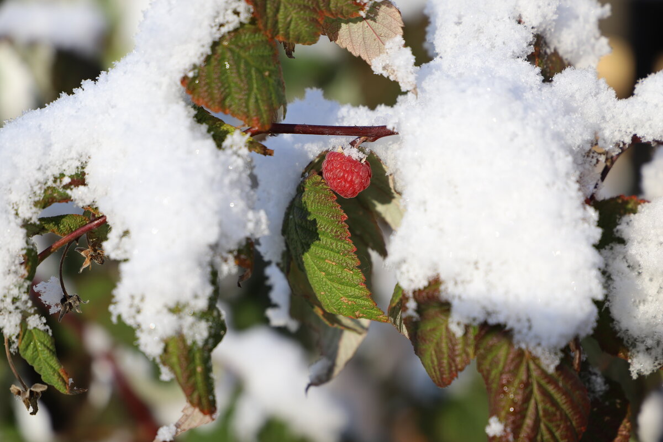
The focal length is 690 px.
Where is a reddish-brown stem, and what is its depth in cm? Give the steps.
Position in the image: (327, 130)
Endpoints: (245, 130), (397, 132)
Size in the image = sqrt((397 - 245)^2 + (132 - 130)^2) = 152 px
True size: about 5.2 cm
Depth = focal length * true size / size in the image = 690 * 5.2 / 152 = 23.6 cm
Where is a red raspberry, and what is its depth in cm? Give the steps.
Position in the image: (345, 174)
Endpoints: (322, 161), (367, 186)
Size in the image = sqrt((367 - 322)^2 + (186 - 161)^2) = 51 px
True size: about 1.7 cm
Depth = focal length * true size / size in the image = 690 * 1.7 / 51 = 23.0 cm
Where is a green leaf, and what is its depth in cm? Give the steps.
Position in the image: (327, 251)
Endpoints: (299, 186), (356, 317)
Size in the image = sqrt((356 - 299)^2 + (317 - 186)^2) = 143 px
True size: about 4.9 cm
Depth = focal length * true size / size in the image = 690 * 4.9 / 143 = 23.6 cm
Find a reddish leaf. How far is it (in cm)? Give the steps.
Position in the image: (436, 335)
Endpoints: (415, 291), (457, 376)
Size in the image = sqrt((457 - 415)^2 + (376 - 291)^2) = 95 px
True size: about 3.1 cm
Depth = focal length * true size / size in the image = 690 * 3.1 / 95 = 22.5 cm
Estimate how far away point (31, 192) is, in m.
0.225
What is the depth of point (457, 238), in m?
0.223
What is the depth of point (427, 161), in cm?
23.2
